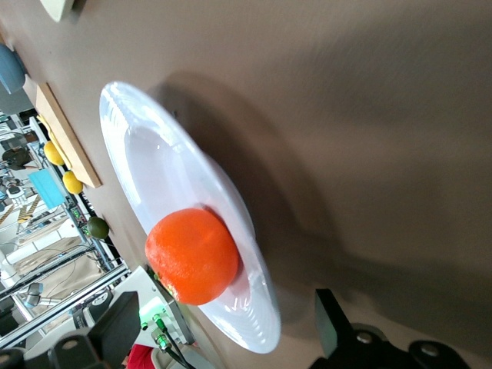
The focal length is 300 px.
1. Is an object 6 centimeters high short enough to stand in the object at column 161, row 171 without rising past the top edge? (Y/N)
N
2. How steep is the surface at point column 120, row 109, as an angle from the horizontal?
~21 deg
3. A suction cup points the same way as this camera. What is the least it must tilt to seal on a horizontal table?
~60 deg
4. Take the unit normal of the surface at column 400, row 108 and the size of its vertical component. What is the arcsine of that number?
~90 deg
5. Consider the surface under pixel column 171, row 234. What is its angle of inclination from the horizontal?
~67 deg
